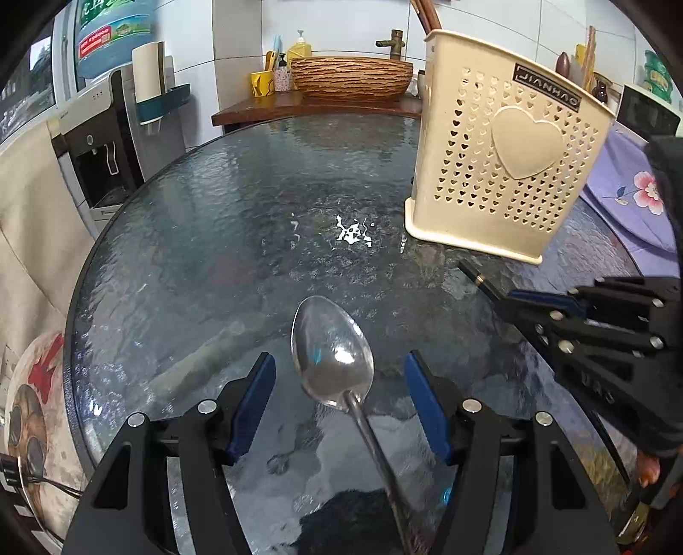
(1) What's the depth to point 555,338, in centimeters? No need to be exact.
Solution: I'd estimate 9 cm.
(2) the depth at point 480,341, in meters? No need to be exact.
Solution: Somewhere near 0.14 m.
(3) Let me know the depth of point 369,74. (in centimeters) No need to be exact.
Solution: 52 cm or so.
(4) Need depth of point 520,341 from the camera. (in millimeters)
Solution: I'd estimate 139 mm.
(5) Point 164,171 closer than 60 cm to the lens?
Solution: yes
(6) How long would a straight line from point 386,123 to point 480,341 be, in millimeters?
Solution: About 474 mm.
